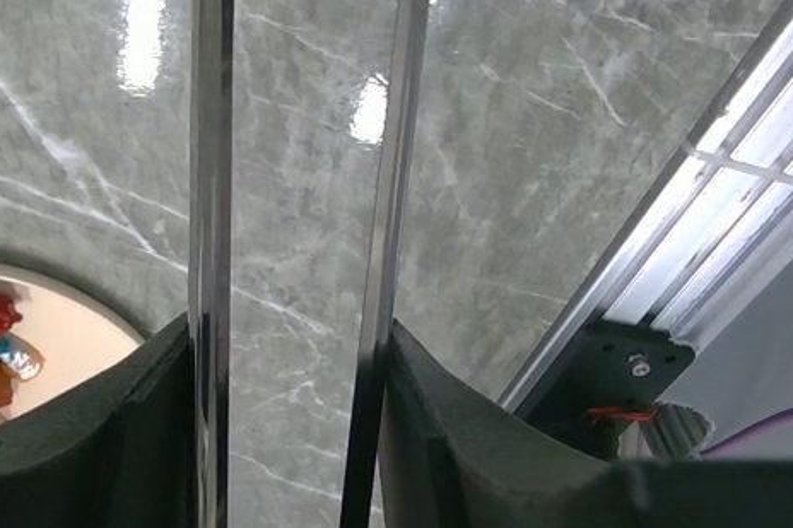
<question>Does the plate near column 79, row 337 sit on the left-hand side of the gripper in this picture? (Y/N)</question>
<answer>Y</answer>
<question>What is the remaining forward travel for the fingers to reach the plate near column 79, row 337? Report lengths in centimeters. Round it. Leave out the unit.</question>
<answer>11</answer>
